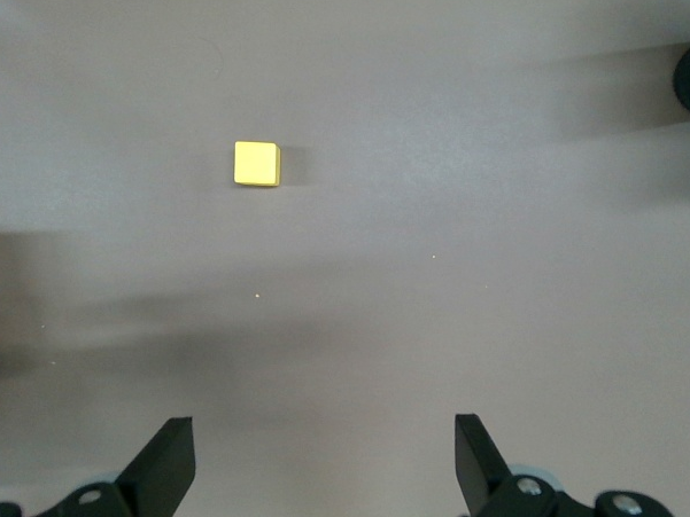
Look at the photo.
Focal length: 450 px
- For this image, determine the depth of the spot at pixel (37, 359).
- 0.641 meters
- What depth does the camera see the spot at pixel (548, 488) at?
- 0.102 meters
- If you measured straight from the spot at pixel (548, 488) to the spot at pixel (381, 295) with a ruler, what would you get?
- 0.504 meters
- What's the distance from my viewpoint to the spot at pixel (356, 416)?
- 0.629 meters
